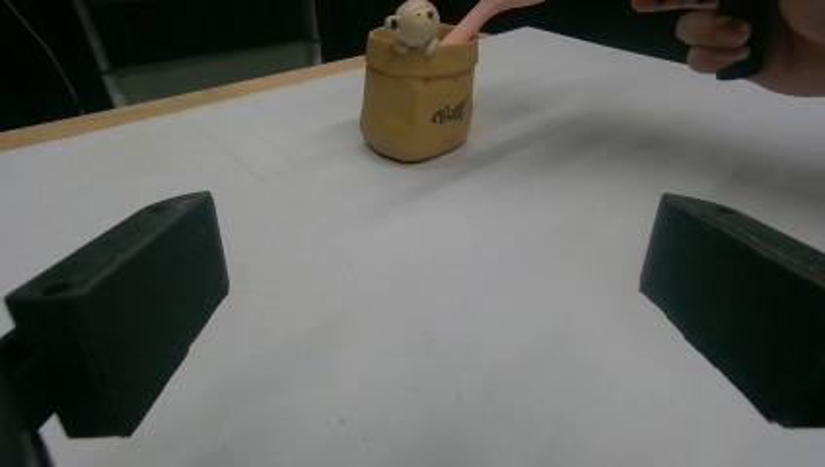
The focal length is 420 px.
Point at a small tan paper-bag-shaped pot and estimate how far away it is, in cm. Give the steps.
Position in the image: (417, 111)
Endpoints: (364, 91), (472, 103)
Size in the image = √((472 − 364)² + (103 − 91)²) = 109 px
Physical size ≈ 7.6 cm
Distance from the camera = focal length × physical size ÷ size in the image = 420 × 7.6 ÷ 109 = 29.3 cm
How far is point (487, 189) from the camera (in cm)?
27.3
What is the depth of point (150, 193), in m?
0.26
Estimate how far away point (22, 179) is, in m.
0.26
